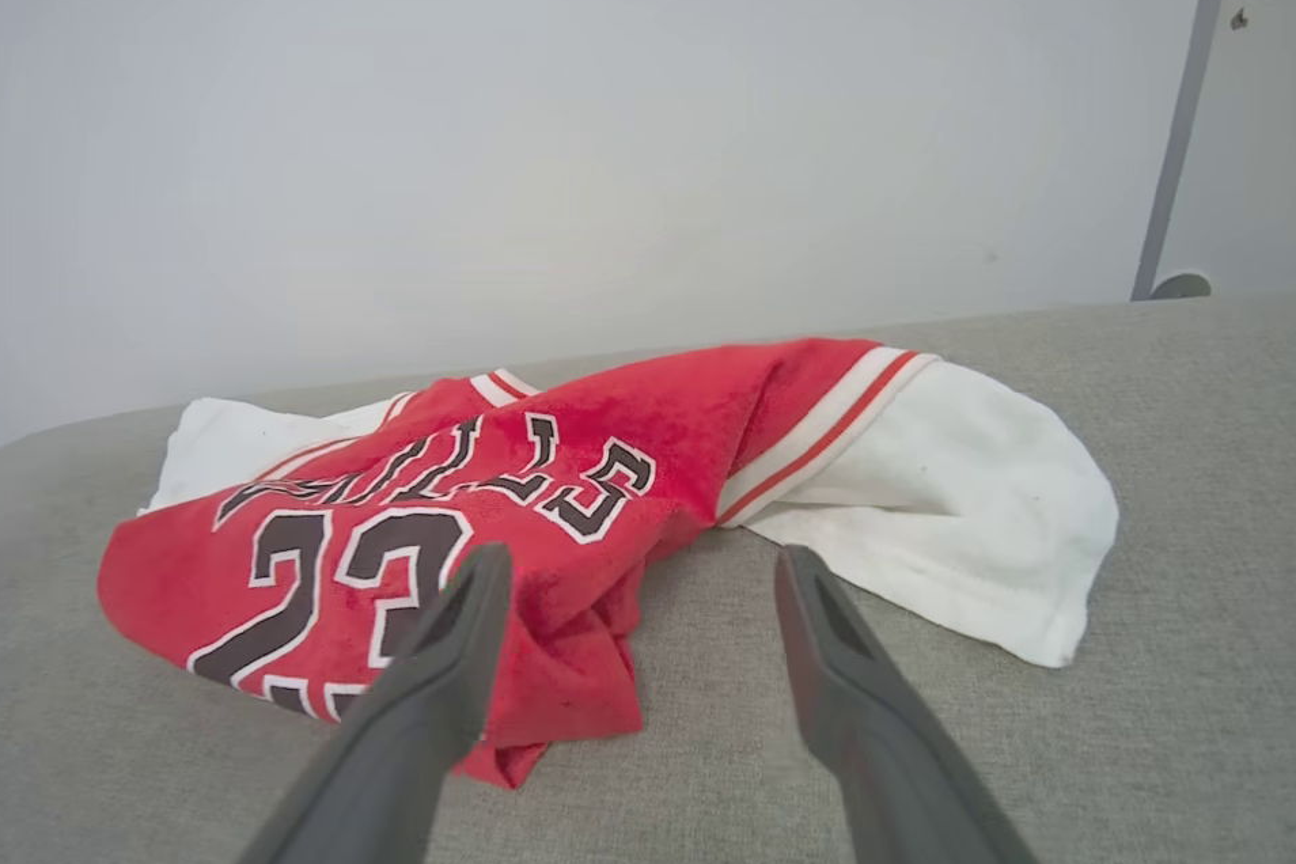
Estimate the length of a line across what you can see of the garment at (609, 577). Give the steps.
Physical size ~ 11.6 cm
Opposite edges: (589, 377), (626, 732)
Size in pixels = sqrt((626 - 589)**2 + (732 - 377)**2) = 357 px
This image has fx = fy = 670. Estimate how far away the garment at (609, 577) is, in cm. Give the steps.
Distance from the camera = focal length * physical size / size in pixels = 670 * 11.6 / 357 = 21.8 cm
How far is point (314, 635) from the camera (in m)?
0.20
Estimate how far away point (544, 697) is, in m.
0.17
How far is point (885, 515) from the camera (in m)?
0.23
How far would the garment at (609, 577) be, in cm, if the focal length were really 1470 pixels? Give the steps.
Distance from the camera = focal length * physical size / size in pixels = 1470 * 11.6 / 357 = 47.8 cm
